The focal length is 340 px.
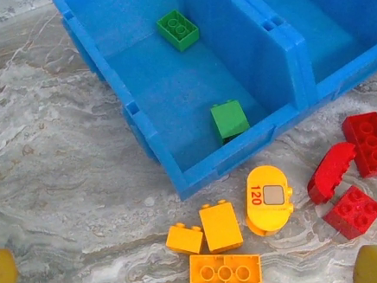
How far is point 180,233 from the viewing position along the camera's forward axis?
317 millimetres

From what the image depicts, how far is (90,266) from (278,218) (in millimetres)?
193

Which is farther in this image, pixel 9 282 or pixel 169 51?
pixel 169 51

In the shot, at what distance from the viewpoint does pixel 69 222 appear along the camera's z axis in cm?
36.3

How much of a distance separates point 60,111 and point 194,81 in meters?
0.17

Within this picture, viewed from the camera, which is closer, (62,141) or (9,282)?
(9,282)

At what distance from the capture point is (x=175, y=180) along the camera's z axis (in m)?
0.30

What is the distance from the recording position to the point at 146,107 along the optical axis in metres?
0.41

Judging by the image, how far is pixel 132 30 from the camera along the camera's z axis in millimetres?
432

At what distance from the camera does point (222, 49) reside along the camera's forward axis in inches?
15.87

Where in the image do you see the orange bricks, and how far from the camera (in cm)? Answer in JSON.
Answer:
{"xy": [225, 272], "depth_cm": 31.3}

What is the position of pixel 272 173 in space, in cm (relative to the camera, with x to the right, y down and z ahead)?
(8.2, 3.1, 33.3)

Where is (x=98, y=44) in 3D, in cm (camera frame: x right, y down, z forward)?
(-11.1, -12.0, 41.6)

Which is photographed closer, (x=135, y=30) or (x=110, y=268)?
(x=110, y=268)

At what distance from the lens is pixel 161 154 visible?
28.2cm

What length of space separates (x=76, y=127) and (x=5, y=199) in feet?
0.38

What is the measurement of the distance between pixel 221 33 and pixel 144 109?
0.409 feet

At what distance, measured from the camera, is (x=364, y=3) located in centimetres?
38.4
